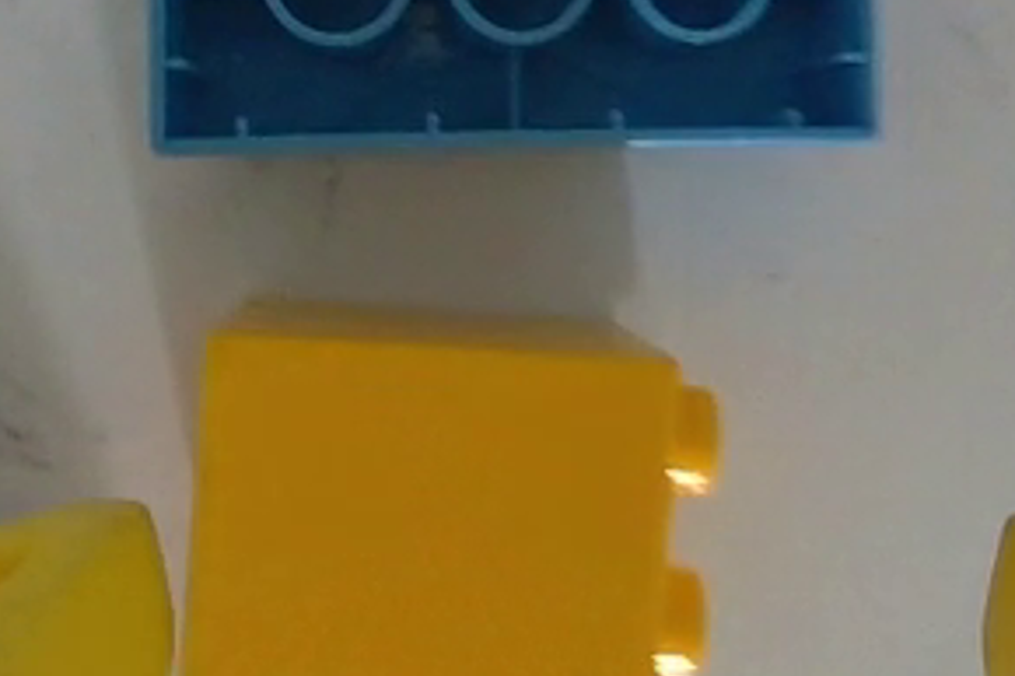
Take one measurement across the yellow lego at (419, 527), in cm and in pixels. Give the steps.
Actual span ≈ 3.8 cm
Edges: (196, 513), (667, 544)
Span in pixels = √((667 − 196)² + (544 − 513)²) = 472 px
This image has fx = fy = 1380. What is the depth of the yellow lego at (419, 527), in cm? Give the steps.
Distance from the camera = focal length × actual span / span in pixels = 1380 × 3.8 / 472 = 11.1 cm
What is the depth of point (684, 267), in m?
0.145
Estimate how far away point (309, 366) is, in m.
0.108
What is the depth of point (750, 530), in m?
0.145
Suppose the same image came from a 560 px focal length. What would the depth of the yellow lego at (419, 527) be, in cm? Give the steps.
Distance from the camera = focal length × actual span / span in pixels = 560 × 3.8 / 472 = 4.5 cm
